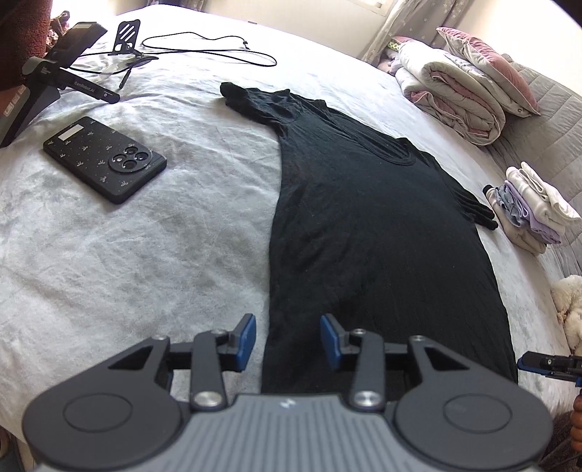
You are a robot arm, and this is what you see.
1. The wide bed seen at (127, 254) is how far from the camera, in inches? Round it.
~7 inches
2. Point (306, 195) is how far from the camera, in inches? Round it.
~11 inches
3. Point (369, 60) is how far from the camera, in inches? Round it.
~70 inches
4. Point (232, 106) is how far from the camera, in inches? Round it.
~14 inches
5. Point (303, 340) is how far from the camera, in inches? Round it.
~7 inches
6. Point (279, 329) is how far from the camera, in inches? Round it.
~7 inches
